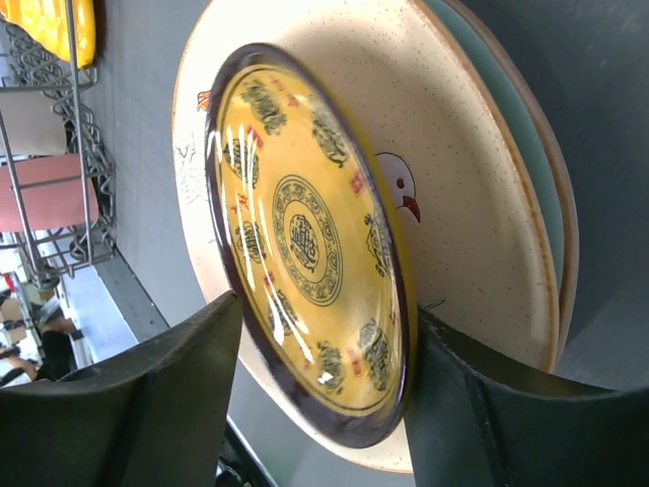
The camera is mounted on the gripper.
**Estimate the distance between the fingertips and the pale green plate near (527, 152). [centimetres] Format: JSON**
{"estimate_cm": 8.8}

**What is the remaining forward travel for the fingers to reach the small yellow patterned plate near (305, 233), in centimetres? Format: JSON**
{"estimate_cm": 2.4}

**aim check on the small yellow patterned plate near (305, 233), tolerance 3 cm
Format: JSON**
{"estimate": true}

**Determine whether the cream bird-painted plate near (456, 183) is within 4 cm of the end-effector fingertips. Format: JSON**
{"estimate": false}

